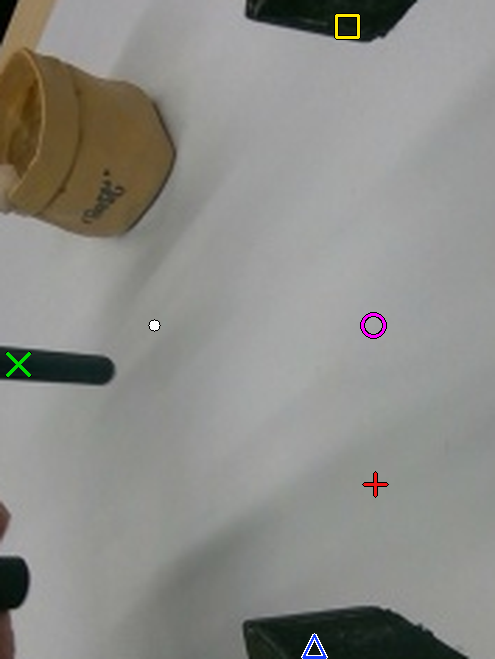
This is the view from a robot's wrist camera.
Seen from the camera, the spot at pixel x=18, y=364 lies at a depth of 21 cm.
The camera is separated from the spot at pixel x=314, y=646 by 8 cm.
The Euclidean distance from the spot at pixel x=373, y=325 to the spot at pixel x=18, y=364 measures 13 cm.
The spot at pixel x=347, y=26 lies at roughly 9 cm from the camera.
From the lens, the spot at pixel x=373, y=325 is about 24 cm away.
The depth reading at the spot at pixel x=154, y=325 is 34 cm.
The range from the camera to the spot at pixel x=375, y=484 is 23 cm.
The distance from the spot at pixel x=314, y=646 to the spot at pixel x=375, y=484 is 16 cm.
